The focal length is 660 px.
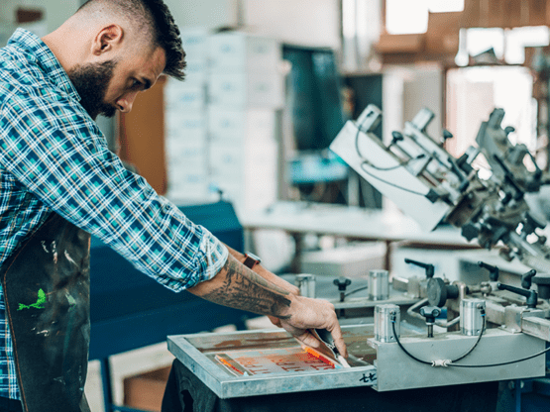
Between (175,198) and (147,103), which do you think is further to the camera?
(147,103)

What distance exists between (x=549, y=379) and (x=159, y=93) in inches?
162

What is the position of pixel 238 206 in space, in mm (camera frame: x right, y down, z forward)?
(-263, 4, 4765)

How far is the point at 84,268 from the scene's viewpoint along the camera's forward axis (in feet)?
4.12

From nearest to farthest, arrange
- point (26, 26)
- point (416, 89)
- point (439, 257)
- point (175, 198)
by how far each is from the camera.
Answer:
point (175, 198)
point (439, 257)
point (26, 26)
point (416, 89)

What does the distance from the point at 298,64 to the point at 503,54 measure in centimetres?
209

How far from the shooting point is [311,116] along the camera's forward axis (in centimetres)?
613

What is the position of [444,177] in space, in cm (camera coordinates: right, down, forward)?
(44, -7, 173)

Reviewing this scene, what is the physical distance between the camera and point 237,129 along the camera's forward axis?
4.78 meters

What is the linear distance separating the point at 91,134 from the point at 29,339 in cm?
37

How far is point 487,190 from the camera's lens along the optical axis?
5.70ft

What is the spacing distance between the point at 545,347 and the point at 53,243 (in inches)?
35.2

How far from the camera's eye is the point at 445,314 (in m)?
1.60

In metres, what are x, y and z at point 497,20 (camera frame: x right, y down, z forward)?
(2.24, -1.87, 6.68)

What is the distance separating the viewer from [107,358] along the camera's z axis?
2199 millimetres

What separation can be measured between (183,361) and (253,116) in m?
3.74

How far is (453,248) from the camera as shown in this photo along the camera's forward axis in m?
3.42

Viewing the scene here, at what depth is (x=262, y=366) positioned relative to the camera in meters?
1.14

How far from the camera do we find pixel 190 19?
5466mm

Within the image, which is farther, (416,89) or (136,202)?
(416,89)

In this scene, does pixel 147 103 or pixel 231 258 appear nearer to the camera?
pixel 231 258

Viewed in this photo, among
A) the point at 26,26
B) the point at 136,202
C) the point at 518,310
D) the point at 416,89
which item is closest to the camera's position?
the point at 136,202

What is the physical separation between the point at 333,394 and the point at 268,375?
133 mm
